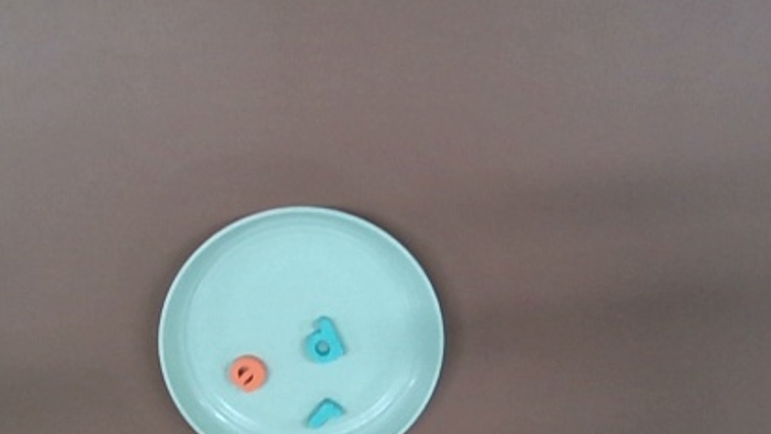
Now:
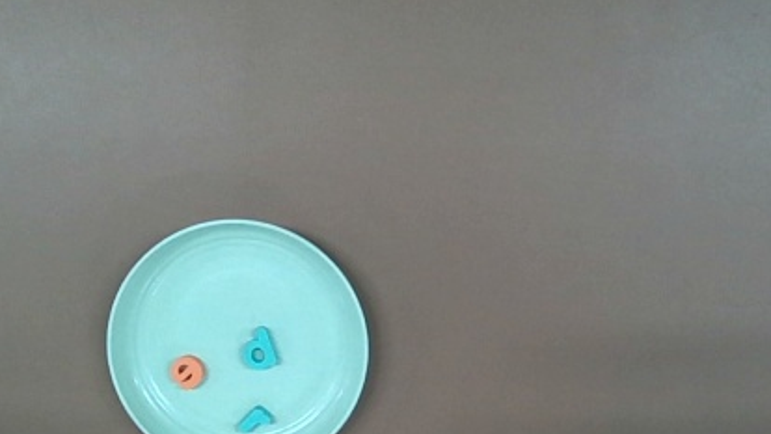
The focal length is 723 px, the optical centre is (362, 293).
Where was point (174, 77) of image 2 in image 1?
[197, 49]
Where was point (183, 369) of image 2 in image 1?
[243, 371]
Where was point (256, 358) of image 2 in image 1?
[320, 351]
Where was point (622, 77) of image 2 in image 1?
[702, 4]
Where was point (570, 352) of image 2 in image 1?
[652, 309]
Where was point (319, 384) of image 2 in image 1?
[390, 370]
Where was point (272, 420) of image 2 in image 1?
[343, 412]
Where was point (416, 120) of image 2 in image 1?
[476, 73]
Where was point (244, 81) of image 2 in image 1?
[279, 46]
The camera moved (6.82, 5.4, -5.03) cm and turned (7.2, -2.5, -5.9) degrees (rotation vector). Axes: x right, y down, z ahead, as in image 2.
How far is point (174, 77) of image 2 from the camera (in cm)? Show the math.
In image 1: (197, 49)
Lens distortion: small
Corrected for the turn = (197, 49) rotated by (-7.2, 2.5, 5.9) degrees = (255, 135)
Shift in x = 255 − 174 = 81 px
Pixels from centre = 255 − 362 = -107 px
Depth = (focal length × move right − pixels from centre × move ahead) ÷ shift = (723 × 6.82 − (-107) × (-5.03)) ÷ 81 = (4930.86 − 538.21) ÷ 81 = 4392.65 ÷ 81 = 54.2 cm
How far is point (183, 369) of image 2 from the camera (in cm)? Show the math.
In image 1: (243, 371)
Lens distortion: small
Corrected for the turn = (243, 371) rotated by (-7.2, 2.5, 5.9) degrees = (261, 452)
Shift in y = 452 − 369 = 83 px
Pixels from centre = 452 − 293 = 159 px
Depth = (focal length × move down − pixels from centre × move ahead) ÷ shift = (723 × 5.4 − 159 × (-5.03)) ÷ 83 = (3904.2 − (-799.77)) ÷ 83 = 4703.97 ÷ 83 = 56.7 cm
